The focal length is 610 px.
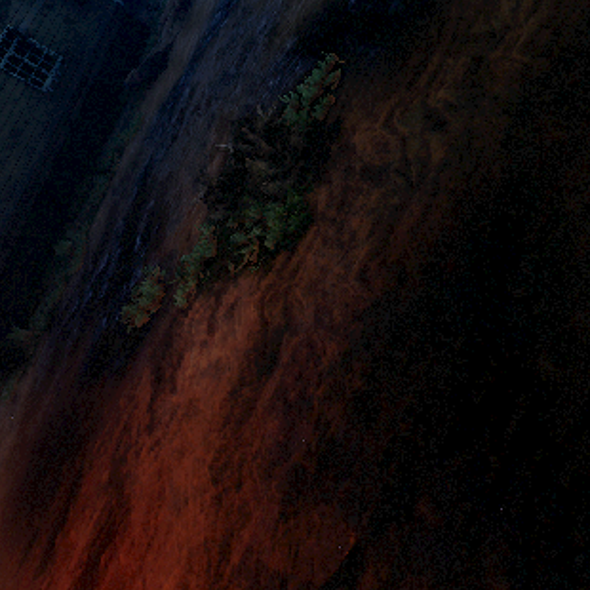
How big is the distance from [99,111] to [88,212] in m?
4.72

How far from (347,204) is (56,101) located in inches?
547

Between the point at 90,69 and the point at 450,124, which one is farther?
the point at 90,69

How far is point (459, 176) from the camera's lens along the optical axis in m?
4.01

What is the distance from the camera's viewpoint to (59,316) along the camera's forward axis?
1187 cm

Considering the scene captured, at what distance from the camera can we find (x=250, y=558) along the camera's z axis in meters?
4.34

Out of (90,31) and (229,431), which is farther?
(90,31)

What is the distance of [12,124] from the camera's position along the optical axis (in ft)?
50.6

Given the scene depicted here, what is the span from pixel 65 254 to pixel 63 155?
171 inches

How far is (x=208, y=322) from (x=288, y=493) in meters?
2.54

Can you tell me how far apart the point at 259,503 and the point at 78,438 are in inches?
174

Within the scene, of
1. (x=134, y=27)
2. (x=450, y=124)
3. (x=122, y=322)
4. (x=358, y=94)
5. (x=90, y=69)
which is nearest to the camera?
(x=450, y=124)

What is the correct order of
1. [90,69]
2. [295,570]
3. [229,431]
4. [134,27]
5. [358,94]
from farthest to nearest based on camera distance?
[134,27] → [90,69] → [358,94] → [229,431] → [295,570]

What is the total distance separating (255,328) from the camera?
555 centimetres

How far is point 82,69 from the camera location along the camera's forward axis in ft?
56.3

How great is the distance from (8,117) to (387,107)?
527 inches

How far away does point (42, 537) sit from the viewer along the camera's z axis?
769 centimetres

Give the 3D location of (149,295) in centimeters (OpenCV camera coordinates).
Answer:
(-183, -4, 802)

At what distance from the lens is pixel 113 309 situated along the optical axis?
931 cm

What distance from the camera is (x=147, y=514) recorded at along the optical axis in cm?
581

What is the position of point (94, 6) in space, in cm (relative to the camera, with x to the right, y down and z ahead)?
(-605, -880, 1806)

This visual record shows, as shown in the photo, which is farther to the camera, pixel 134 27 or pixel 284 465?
pixel 134 27

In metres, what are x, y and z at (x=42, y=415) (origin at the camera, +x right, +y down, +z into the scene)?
(-3.77, 1.75, 9.89)
